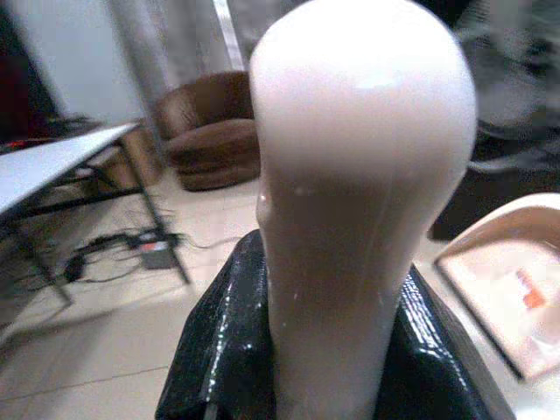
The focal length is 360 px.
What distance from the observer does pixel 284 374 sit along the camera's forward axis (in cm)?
6.3

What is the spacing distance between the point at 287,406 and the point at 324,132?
0.050 m

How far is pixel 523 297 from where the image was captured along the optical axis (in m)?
0.565

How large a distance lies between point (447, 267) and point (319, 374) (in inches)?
23.19

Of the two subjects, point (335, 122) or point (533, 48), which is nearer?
point (335, 122)

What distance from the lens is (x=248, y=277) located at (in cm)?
6.4

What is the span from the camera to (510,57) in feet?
3.038

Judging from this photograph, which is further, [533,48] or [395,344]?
[533,48]

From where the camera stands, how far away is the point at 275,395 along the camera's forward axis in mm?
64

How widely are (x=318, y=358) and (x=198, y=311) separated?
0.088ft

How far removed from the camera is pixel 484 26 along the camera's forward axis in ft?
3.028

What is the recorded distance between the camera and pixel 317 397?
6.2cm

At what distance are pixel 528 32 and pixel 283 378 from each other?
3.833ft

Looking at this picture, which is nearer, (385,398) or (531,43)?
(385,398)

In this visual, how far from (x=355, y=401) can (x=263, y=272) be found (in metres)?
0.027

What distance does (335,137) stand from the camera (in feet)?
0.182

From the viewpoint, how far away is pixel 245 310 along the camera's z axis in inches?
2.31

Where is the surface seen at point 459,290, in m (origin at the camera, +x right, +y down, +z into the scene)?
(0.290, 0.131, 0.579)

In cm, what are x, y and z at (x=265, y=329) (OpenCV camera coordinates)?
(-0.3, 1.9, 5.7)

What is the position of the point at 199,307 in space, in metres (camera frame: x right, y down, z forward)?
(-0.017, 0.020, 0.074)
